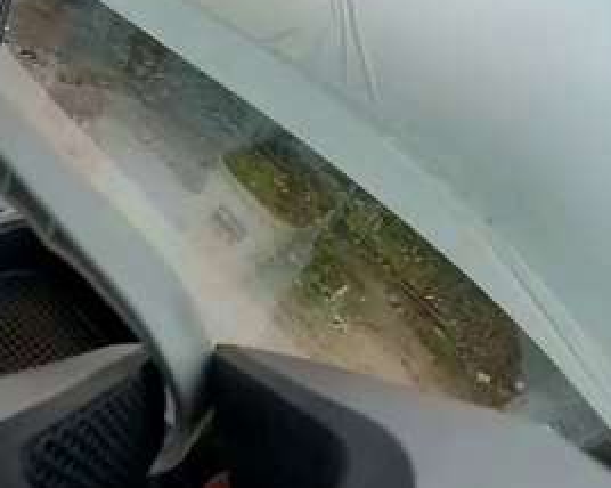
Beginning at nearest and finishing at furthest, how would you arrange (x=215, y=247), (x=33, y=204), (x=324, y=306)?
(x=33, y=204)
(x=215, y=247)
(x=324, y=306)

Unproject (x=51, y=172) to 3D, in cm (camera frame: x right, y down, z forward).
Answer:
(-7.7, -2.0, 8.4)

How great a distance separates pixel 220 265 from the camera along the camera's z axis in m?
0.533

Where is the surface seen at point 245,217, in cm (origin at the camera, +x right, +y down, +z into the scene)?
(-8.4, -3.6, 48.5)

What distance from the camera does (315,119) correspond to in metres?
0.254

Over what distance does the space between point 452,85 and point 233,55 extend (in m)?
0.167

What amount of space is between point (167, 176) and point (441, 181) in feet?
1.340

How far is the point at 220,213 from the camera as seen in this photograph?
496 mm

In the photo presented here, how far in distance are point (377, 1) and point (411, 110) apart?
7.9cm

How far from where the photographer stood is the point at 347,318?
712mm

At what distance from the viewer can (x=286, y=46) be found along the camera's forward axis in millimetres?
235

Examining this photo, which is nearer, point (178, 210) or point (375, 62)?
point (375, 62)

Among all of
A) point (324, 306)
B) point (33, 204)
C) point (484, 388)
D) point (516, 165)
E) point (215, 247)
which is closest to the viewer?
point (33, 204)

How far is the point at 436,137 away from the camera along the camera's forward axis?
23.6 cm

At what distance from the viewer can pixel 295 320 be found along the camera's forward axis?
71.8 centimetres

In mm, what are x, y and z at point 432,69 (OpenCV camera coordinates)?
(90, -112, 217)

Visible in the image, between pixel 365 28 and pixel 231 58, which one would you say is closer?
pixel 365 28

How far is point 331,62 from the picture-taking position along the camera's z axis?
9.15 inches

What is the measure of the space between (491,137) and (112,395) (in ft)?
0.829

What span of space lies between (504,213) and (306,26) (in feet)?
0.636

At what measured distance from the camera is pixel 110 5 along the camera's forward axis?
0.845ft

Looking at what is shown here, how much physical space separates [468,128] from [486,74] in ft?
0.123

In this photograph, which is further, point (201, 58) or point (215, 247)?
point (215, 247)
